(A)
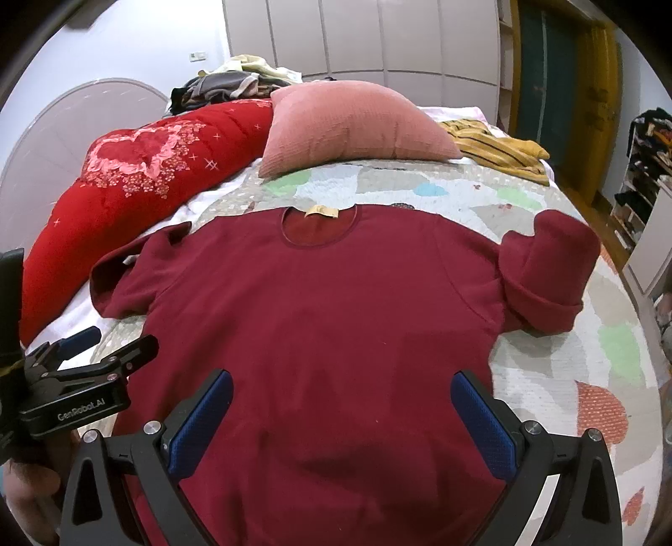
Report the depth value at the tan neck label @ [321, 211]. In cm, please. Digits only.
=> 34.7
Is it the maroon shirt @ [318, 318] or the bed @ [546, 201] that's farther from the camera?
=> bed
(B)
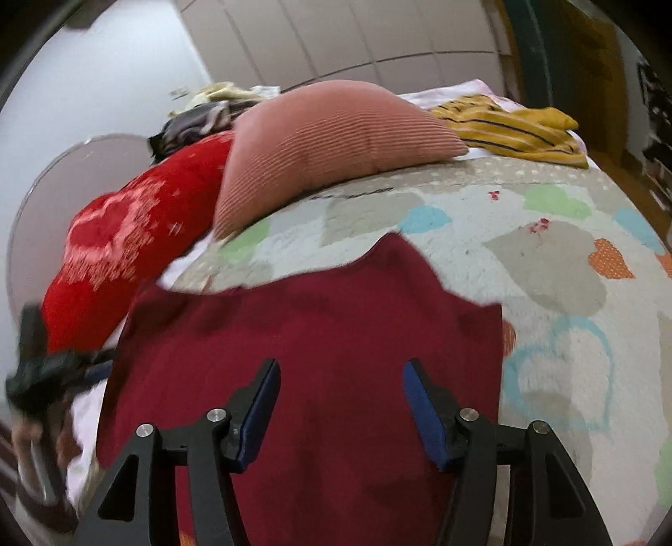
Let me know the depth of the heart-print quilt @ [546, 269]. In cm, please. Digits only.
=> 17.0
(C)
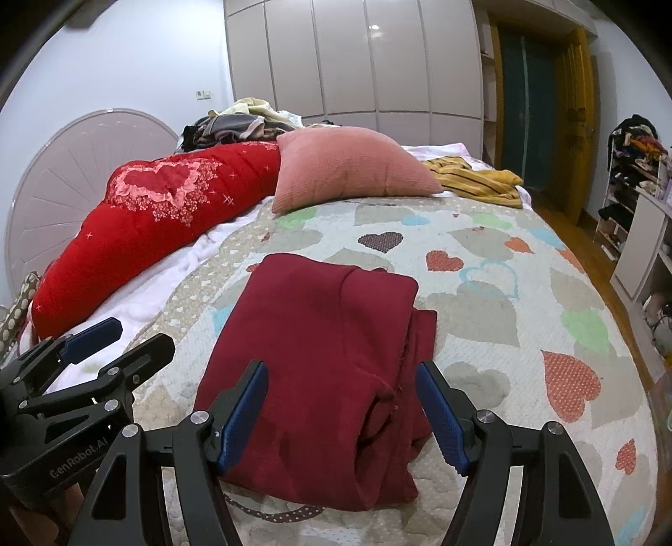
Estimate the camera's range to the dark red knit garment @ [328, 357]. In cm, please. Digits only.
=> 20.5
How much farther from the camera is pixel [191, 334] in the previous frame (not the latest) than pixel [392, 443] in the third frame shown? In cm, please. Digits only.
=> 9.0
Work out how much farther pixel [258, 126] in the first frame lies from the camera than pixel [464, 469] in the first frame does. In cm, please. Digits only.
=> 41.9
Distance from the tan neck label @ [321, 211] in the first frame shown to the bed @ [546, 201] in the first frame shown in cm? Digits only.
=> 42.9
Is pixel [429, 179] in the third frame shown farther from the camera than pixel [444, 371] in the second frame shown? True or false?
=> True.
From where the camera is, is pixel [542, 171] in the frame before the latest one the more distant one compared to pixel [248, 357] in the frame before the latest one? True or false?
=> True.
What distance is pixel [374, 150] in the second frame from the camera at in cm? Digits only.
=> 32.8
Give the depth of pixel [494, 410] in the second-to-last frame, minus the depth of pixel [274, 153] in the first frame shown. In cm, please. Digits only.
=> -30.1
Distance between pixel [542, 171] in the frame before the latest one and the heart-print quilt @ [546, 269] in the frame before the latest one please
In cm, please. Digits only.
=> 22.1
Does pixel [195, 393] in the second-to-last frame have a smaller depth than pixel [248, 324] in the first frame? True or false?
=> True.
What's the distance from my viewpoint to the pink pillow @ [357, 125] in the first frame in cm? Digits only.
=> 41.3
